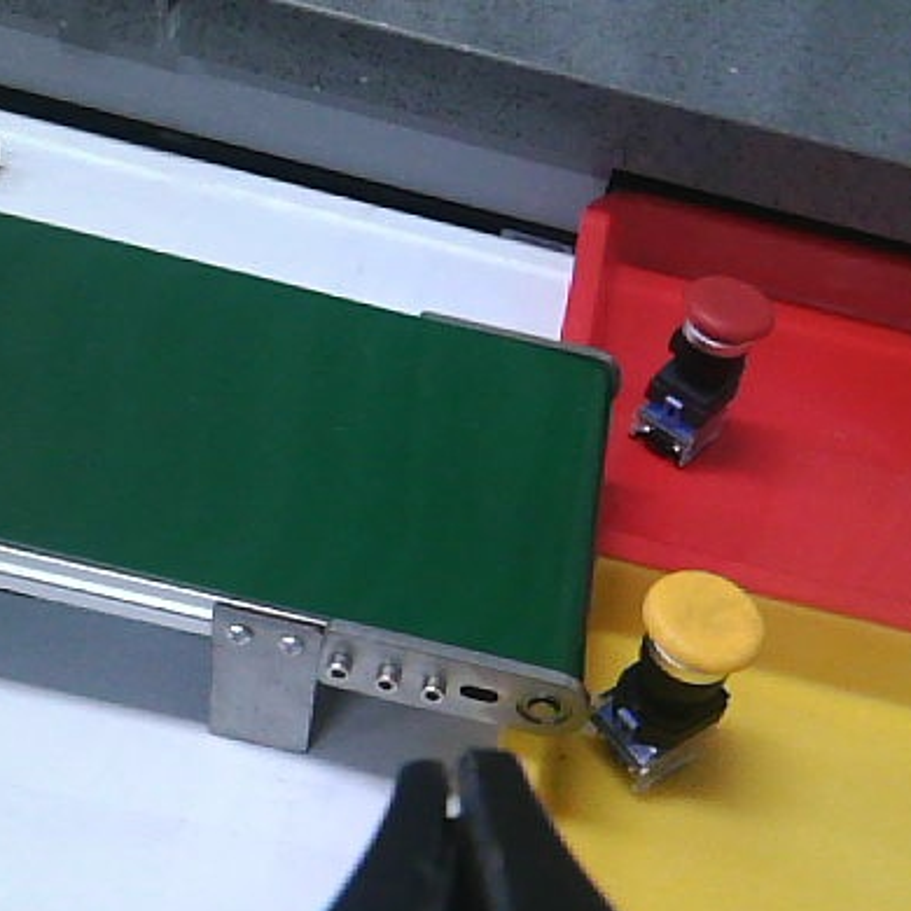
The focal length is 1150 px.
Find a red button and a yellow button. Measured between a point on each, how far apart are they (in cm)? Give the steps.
Red button: at (732, 314), depth ≈ 45.9 cm
Yellow button: at (706, 629), depth ≈ 34.9 cm
Gap in the image plane ≈ 12.1 cm
Depth gap = 45.9 - 34.9 = 11.0 cm
Distance = sqrt(gap in the image plane^2 + depth gap^2) = sqrt(12.1^2 + 11.0^2) = 16.4 cm
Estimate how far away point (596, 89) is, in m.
0.532
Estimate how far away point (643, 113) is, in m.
0.537
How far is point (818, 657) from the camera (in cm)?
43.2
